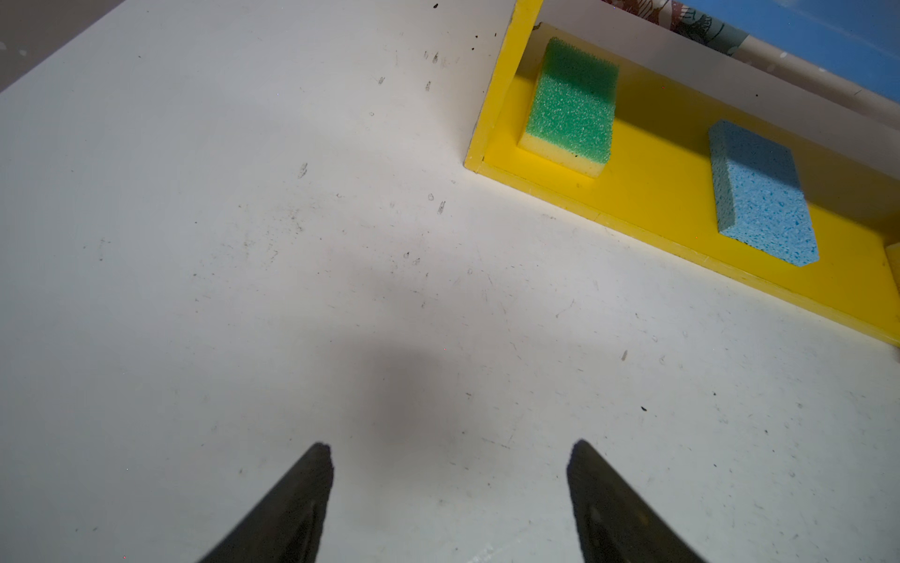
Input: Ignoring left-right and up-down, how far ahead of the fingers along the gripper's axis is the blue sponge near (761,204)? Use a full sentence.
Output: Counting only the direction the gripper points, the blue sponge near (761,204) is ahead of the jaw tips by 19.4 centimeters.
Input: What's the straight-line gap from fingertip to the green sponge near (567,133)? Use a full sentence.
Output: The straight-line distance between the gripper tips and the green sponge near (567,133) is 22.5 centimeters.
Input: Which way should the end effector shift to line up with the blue sponge near (761,204), left or right? Use a full sentence.
Output: To reach the blue sponge near (761,204), the hand has to go right.
